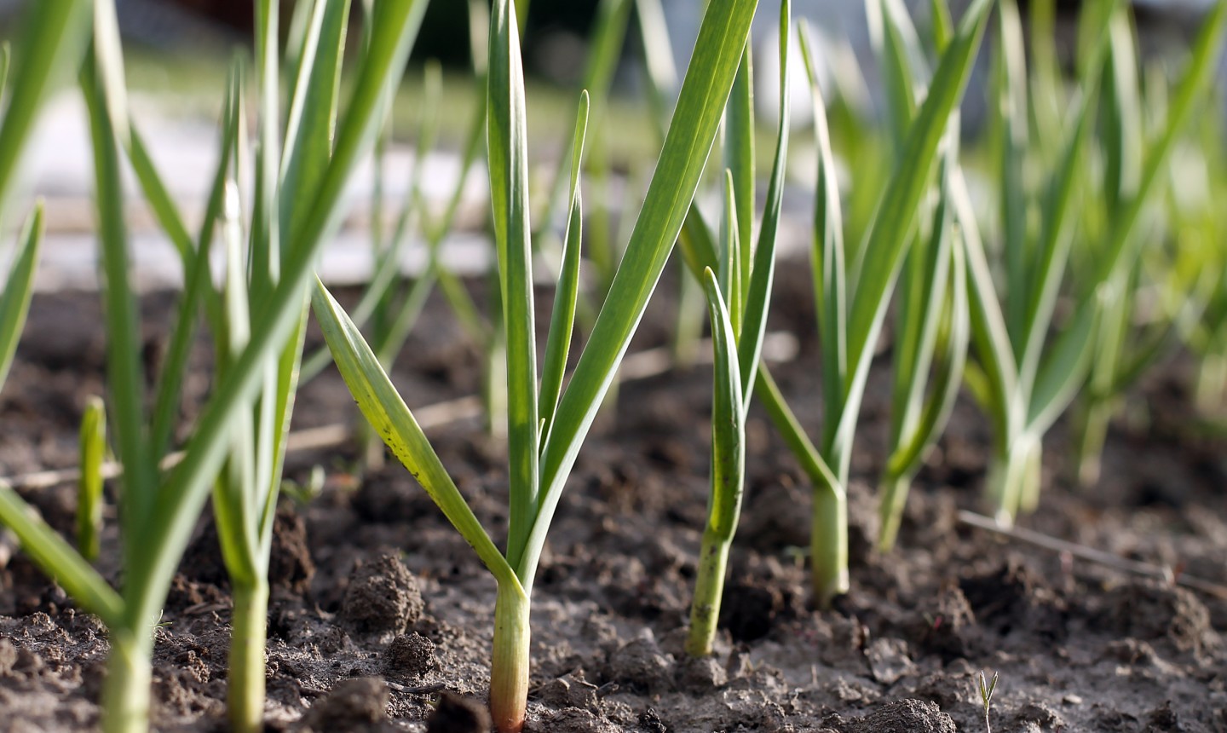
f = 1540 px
Input: Grasp planning: width of the light green leaf seen at (400,426)? Round it. Reply in plain English.
Output: The real width of the light green leaf seen at (400,426) is roughly 1cm.
Input: Grasp planning: width of the clump of dirt seen at (382,597)? Round it. Reply in plain English.
Output: The real width of the clump of dirt seen at (382,597) is roughly 3cm.
Input: Grasp planning: width of the plant stem seen at (509,660)? Round it. Reply in plain English.
Output: The real width of the plant stem seen at (509,660) is roughly 1cm.
Input: Which of the clump of dirt seen at (382,597) and the light green leaf seen at (400,426) is the camera farther from? Reply in plain English.
Output: Ranking the clump of dirt seen at (382,597) and the light green leaf seen at (400,426) by depth, the farther comes out as the clump of dirt.
